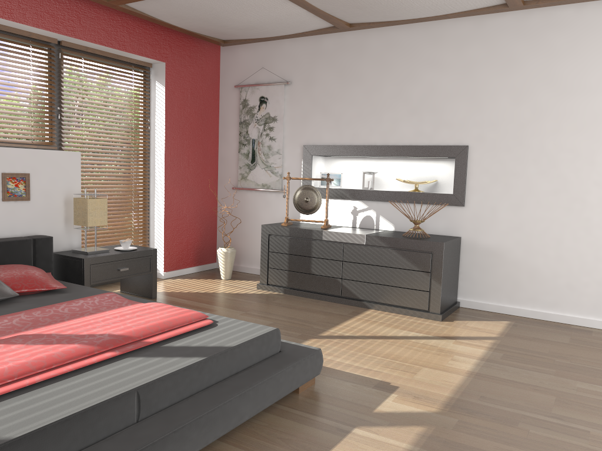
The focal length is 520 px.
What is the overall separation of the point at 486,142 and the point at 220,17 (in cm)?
239

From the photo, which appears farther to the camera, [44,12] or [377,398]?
[44,12]

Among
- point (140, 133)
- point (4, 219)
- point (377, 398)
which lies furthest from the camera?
point (140, 133)

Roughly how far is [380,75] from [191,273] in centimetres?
275

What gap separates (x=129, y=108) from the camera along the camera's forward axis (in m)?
4.87

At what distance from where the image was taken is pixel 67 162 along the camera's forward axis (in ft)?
13.4

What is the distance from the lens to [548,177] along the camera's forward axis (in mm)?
4054

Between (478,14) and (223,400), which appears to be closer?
(223,400)

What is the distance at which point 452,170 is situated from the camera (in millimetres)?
4678

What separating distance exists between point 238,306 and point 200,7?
2364 millimetres

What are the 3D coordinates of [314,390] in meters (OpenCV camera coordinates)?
(0.07, 0.83, 2.63)

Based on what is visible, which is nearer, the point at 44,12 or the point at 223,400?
the point at 223,400

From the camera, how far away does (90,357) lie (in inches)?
81.7

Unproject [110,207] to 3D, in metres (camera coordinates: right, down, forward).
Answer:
(-1.75, -0.17, 4.77)

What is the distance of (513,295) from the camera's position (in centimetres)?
425

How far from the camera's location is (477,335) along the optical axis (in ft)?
12.0

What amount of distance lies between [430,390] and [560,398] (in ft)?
2.13

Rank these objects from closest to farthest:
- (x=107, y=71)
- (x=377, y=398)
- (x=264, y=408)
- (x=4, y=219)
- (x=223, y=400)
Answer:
(x=223, y=400)
(x=264, y=408)
(x=377, y=398)
(x=4, y=219)
(x=107, y=71)

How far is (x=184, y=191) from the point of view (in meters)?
5.35

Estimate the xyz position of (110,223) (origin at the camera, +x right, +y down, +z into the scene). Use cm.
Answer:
(-176, -2, 482)

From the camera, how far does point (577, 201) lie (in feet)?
13.0

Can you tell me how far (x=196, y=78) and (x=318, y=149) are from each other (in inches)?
58.7

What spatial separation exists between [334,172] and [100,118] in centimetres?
222
